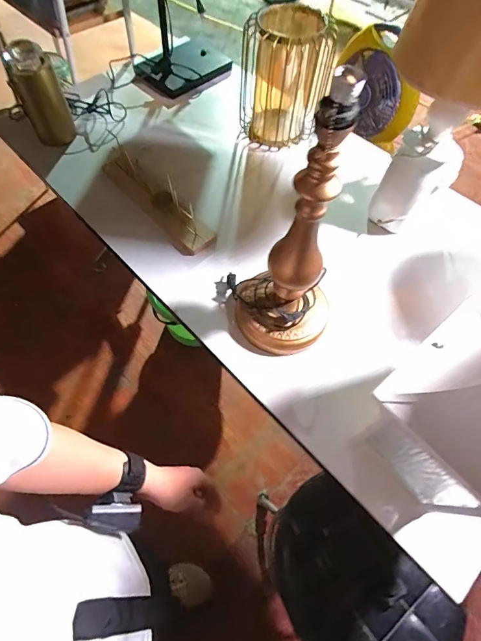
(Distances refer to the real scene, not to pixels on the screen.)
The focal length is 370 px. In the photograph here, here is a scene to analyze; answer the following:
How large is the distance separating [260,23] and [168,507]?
1.00 meters

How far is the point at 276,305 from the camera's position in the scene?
69.2 centimetres

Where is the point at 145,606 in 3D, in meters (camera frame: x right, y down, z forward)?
(-0.122, 0.362, 0.483)

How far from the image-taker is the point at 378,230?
2.876 ft

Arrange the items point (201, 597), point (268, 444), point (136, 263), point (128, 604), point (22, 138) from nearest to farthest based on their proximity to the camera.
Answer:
point (128, 604) → point (136, 263) → point (22, 138) → point (201, 597) → point (268, 444)

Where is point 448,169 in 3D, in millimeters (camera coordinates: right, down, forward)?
(415, -305, 754)

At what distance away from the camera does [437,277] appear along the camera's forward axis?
2.662 feet

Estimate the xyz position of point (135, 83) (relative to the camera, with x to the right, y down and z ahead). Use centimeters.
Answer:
(-30.0, -67.6, 101.0)

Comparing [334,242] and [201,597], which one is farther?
[201,597]

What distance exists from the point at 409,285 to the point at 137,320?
4.039 feet

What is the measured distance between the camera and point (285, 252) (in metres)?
0.56

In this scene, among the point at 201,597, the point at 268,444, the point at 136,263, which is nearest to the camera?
the point at 136,263

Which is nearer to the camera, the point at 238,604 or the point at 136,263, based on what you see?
the point at 136,263

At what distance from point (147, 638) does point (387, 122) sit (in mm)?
1558

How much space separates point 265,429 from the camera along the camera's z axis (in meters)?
1.46

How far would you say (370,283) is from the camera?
2.623ft

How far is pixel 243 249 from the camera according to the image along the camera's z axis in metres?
0.86

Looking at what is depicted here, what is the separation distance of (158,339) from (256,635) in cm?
106.0

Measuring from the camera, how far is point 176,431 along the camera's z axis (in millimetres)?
1380

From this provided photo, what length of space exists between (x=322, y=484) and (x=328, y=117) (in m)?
0.72

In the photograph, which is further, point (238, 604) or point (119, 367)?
point (119, 367)

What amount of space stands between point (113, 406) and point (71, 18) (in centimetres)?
130.1

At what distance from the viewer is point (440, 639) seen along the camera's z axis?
0.70m
